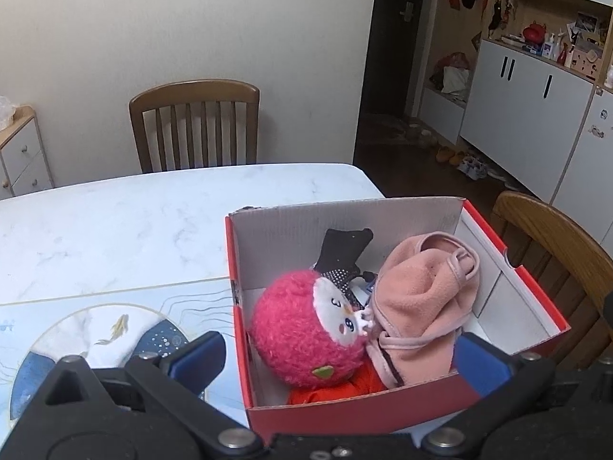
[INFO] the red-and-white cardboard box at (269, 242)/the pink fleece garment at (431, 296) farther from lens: the red-and-white cardboard box
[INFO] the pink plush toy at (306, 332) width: 9.3 centimetres
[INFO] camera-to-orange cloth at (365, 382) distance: 27.4 centimetres
